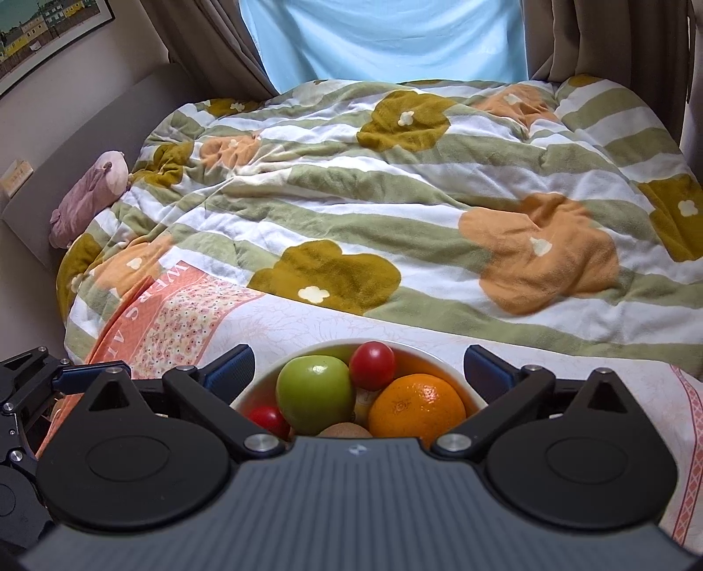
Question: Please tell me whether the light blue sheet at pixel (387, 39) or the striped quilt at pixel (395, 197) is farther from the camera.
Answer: the light blue sheet

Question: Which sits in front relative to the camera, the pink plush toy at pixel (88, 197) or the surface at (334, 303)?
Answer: the surface at (334, 303)

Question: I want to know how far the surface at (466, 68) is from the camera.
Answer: ~1043 mm

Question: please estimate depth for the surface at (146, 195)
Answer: ~882 mm

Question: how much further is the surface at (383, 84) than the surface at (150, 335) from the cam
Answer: ~528 mm

